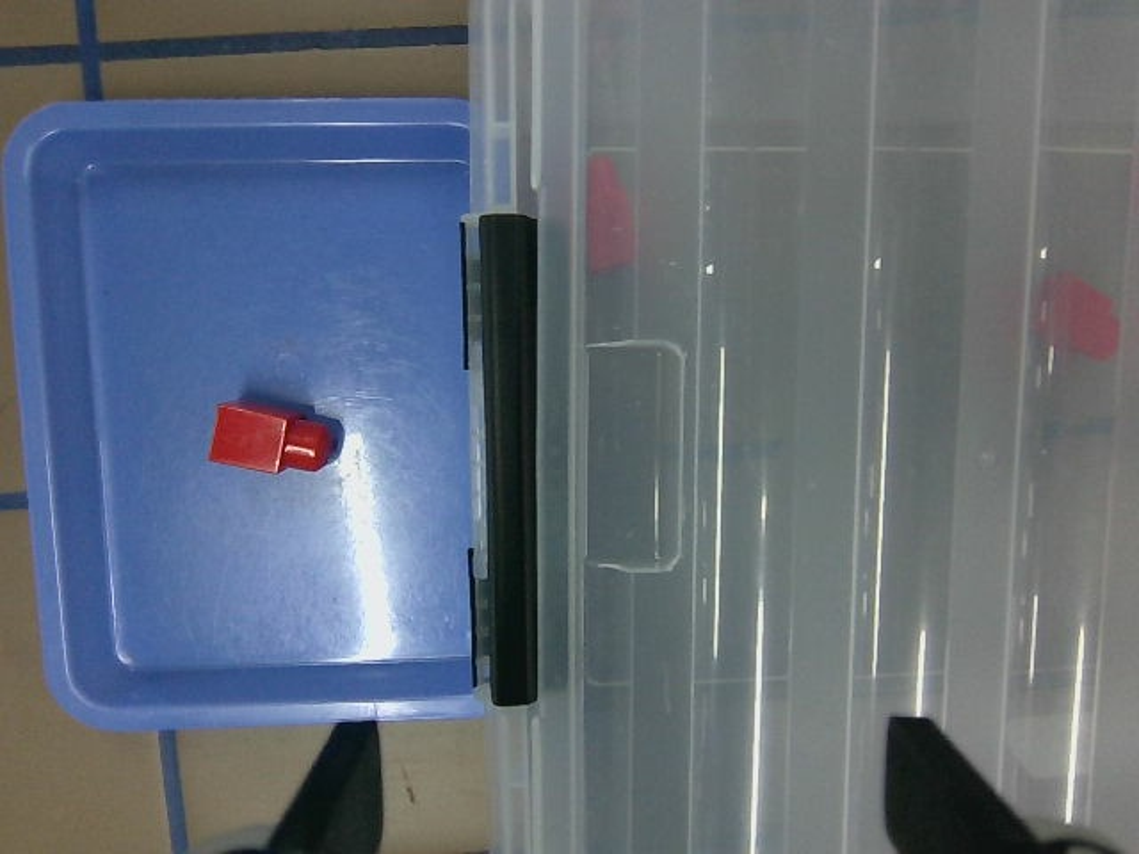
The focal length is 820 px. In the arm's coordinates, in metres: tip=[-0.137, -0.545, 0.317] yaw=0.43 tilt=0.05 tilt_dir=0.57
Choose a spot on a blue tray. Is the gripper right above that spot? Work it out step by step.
Blue tray: at (210, 253)
Going straight down, the gripper lands at: (571, 477)
Gap right in the picture ≈ -0.195 m
Gap up in the picture ≈ 0.128 m
Picture right, in the arm's axes = (cos(yaw), sin(yaw)) = (cos(0.43), sin(0.43)) = (0.909, 0.417)
Picture up, in the arm's axes = (-sin(yaw), cos(yaw)) = (-0.417, 0.909)
Move = gap right × picture right + gap up × picture up = -0.195 × (0.909, 0.417) + 0.128 × (-0.417, 0.909) = (-0.231, 0.035) m
Goal = tip + move = (-0.137, -0.545) + (-0.231, 0.035) = (-0.368, -0.510) m
Distance to move = √((-0.231)² + 0.035²) = 0.234 m
Lined up (within 0.02 m)? 0.234 ≥ 0.02, so no
